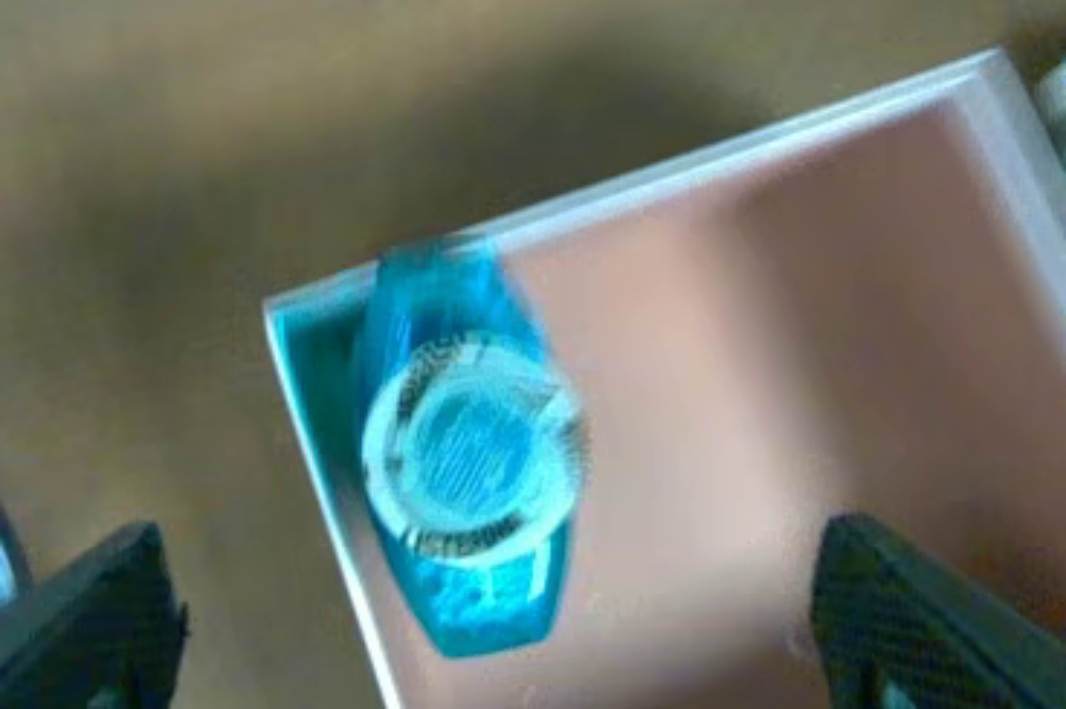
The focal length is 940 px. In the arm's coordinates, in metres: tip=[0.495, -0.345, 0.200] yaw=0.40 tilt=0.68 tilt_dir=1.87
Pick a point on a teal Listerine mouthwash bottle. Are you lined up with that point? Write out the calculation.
Teal Listerine mouthwash bottle: pixel (476, 438)
Where the gripper would land, going straight down: (480, 538)
Gap right in the picture ≈ -0.001 m
Gap up in the picture ≈ 0.013 m
Picture right, in the arm's axes = (cos(yaw), sin(yaw)) = (cos(0.40), sin(0.40)) = (0.921, 0.389)
Picture up, in the arm's axes = (-sin(yaw), cos(yaw)) = (-0.389, 0.921)
Move = gap right × picture right + gap up × picture up = -0.001 × (0.921, 0.389) + 0.013 × (-0.389, 0.921) = (-0.006, 0.012) m
Target = tip + move = (0.495, -0.345) + (-0.006, 0.012) = (0.489, -0.333) m
Distance to move = √((-0.006)² + 0.012²) = 0.013 m
Lined up (within 0.02 m)? 0.013 < 0.02, so yes
